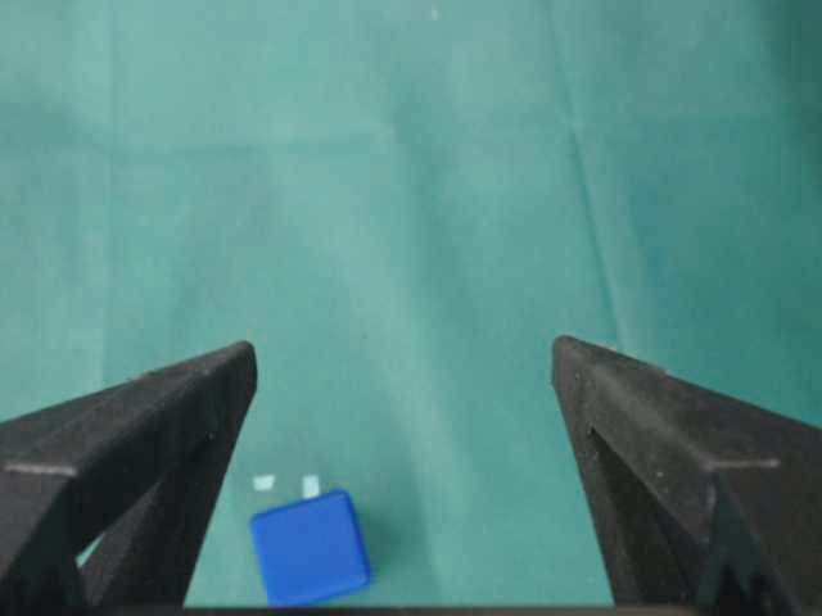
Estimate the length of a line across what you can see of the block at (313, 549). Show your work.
Real span ≈ 3.8 cm
Opposite edges: (260, 564), (359, 537)
Span in the image = √((359 − 260)² + (564 − 537)²) = 103 px
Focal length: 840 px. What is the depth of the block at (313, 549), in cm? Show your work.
Distance = focal length × real span / span in the image = 840 × 3.8 / 103 = 31.0 cm
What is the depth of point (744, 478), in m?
0.09
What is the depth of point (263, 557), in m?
0.31
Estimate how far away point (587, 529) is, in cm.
37.1
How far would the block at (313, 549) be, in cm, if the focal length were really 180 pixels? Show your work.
Distance = focal length × real span / span in the image = 180 × 3.8 / 103 = 6.6 cm
